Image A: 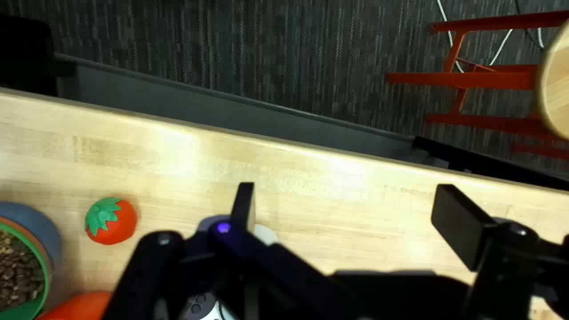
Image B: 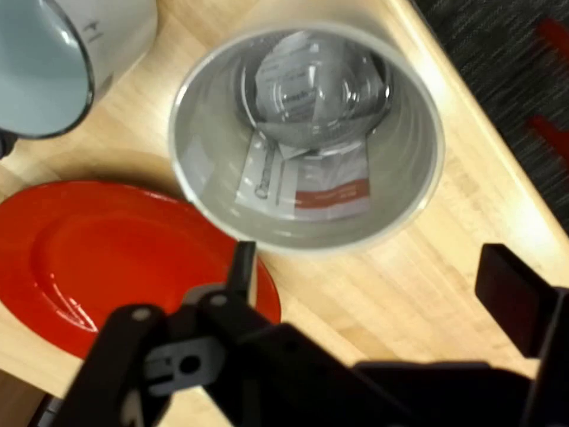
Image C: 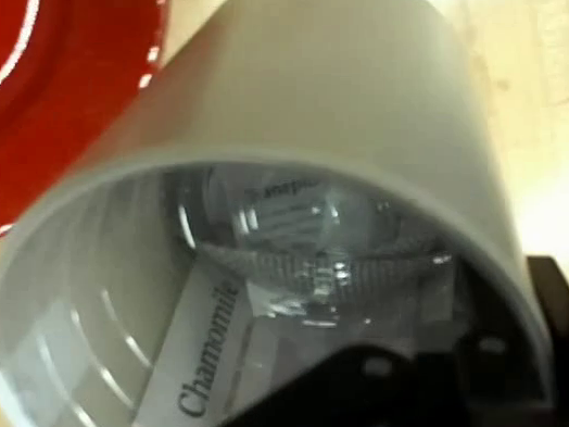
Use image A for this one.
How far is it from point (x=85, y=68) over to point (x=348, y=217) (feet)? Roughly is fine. 4 ft
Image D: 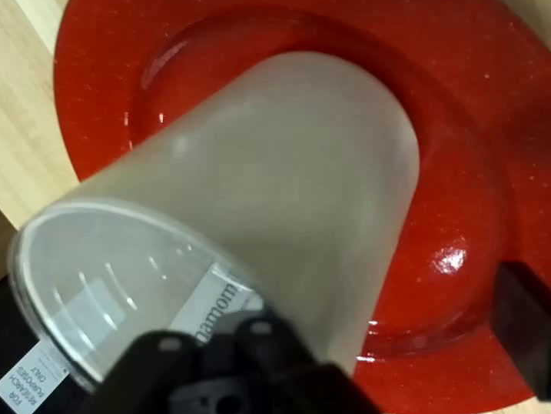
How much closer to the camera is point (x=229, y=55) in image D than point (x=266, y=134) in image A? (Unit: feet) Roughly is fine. 4 ft
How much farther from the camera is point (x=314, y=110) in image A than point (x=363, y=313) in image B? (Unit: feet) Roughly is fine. 3 ft
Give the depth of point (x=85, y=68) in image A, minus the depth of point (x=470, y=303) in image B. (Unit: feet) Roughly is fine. 3 ft
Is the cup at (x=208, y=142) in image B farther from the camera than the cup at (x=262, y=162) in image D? yes
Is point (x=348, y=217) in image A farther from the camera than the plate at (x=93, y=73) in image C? yes
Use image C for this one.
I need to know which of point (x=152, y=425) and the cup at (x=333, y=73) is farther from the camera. point (x=152, y=425)
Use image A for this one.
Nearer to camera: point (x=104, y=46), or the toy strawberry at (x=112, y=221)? the toy strawberry at (x=112, y=221)
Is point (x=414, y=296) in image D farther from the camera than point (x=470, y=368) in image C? yes
